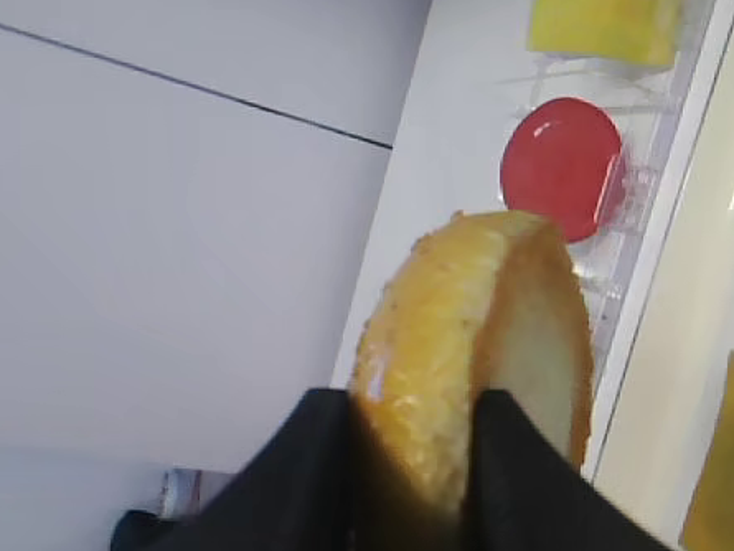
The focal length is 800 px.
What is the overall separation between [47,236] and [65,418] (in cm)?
19.1

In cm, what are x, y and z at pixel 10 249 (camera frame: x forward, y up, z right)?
(82.6, 2.6, -35.2)

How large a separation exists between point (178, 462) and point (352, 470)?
33.27 inches

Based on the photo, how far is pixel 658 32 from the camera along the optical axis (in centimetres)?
45.8

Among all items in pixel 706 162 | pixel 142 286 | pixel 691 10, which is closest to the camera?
pixel 706 162

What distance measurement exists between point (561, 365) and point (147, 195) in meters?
0.753

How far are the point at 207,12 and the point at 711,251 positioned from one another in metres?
0.616

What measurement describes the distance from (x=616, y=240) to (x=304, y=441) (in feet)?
1.344

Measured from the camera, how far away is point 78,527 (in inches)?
60.70

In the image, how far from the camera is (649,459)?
400 mm

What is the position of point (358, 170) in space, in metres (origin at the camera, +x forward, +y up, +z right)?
(0.920, 0.120, -0.009)

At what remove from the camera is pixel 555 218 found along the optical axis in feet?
1.514

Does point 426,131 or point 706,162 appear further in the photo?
point 426,131

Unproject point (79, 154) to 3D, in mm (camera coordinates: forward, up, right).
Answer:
(830, 122, -287)

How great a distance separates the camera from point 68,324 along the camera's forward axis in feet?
2.799

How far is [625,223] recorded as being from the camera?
1.541 feet

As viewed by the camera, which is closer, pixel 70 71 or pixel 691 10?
pixel 691 10

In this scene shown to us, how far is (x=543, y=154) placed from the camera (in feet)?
1.485

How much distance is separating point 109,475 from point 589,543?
1589 mm

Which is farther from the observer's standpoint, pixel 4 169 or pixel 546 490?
pixel 4 169

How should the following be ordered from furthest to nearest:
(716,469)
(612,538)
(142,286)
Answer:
(142,286) > (716,469) > (612,538)

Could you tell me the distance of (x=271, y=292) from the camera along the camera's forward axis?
91.0 cm

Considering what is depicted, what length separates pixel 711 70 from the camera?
0.437 m
